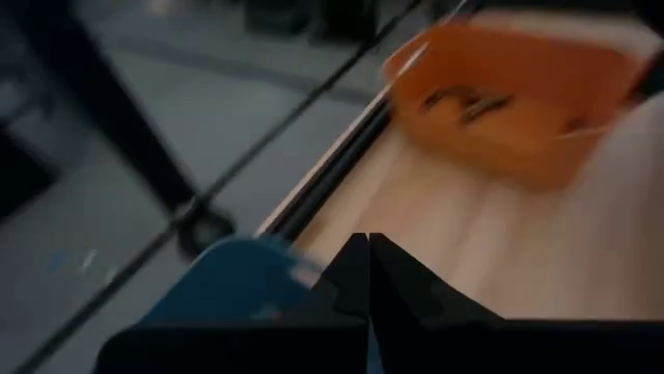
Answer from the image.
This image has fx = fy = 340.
Between the spot at x=614, y=79 and the spot at x=282, y=103, which is nearer the lens?
(A) the spot at x=282, y=103
(B) the spot at x=614, y=79
-> B
What is the direct line distance between the spot at x=465, y=305 and the spot at x=641, y=128?
(A) 174 mm
(B) 262 mm
(C) 394 mm
-> C
Is it the spot at x=641, y=128 or the spot at x=465, y=305 that's closer to the camera?
(A) the spot at x=641, y=128
(B) the spot at x=465, y=305
-> B
How far from the camera would you say the spot at x=289, y=262 is?
(A) 353 mm
(B) 974 mm
(C) 587 mm
(D) 213 mm
-> D
The spot at x=360, y=217 is less than 390 mm from camera, true?
(A) Yes
(B) No
-> A
